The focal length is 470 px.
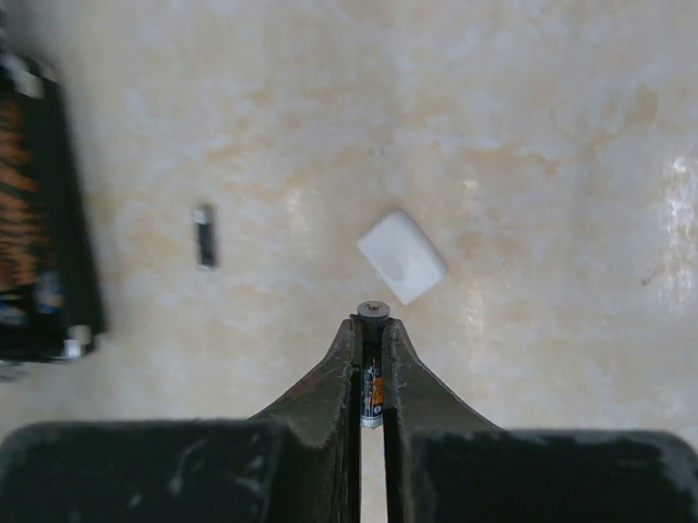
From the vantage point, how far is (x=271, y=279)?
31.9cm

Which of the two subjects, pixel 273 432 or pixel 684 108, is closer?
pixel 273 432

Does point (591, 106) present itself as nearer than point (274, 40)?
Yes

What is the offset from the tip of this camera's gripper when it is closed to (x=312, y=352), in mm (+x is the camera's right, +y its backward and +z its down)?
(-32, -171, 40)

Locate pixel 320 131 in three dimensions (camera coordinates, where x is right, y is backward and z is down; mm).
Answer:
(-17, -287, -78)

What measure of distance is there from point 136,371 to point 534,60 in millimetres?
350

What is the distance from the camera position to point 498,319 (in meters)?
0.271

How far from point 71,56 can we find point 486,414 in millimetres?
367

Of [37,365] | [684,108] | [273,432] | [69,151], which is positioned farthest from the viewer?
[37,365]

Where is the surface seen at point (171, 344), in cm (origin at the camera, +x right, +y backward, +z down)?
(-13.0, -35.9, 6.2)

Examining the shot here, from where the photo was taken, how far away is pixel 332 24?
0.272 m

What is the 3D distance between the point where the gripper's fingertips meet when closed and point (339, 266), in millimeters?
153

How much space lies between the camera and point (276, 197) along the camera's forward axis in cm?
30.6

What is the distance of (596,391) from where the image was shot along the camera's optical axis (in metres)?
0.260

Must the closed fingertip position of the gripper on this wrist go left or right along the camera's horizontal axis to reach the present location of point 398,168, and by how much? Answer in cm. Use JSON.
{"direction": "right", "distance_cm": 2.1}

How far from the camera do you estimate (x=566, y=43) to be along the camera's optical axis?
9.14 inches

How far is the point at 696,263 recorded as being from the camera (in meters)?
0.230

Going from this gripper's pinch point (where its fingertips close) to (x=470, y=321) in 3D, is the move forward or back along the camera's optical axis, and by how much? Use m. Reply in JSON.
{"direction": "forward", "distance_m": 0.129}

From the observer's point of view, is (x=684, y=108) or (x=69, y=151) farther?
(x=69, y=151)

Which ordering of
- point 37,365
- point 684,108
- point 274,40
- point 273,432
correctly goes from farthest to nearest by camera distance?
point 37,365
point 274,40
point 684,108
point 273,432

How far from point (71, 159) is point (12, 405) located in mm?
236

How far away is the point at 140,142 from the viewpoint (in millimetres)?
333

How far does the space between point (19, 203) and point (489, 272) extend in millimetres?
307

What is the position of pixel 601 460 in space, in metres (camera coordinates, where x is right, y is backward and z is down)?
(0.018, -0.031, 0.014)

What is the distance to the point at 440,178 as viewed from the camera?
26.8cm

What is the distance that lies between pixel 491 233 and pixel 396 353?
0.173 meters

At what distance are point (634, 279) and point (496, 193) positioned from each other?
8.7cm
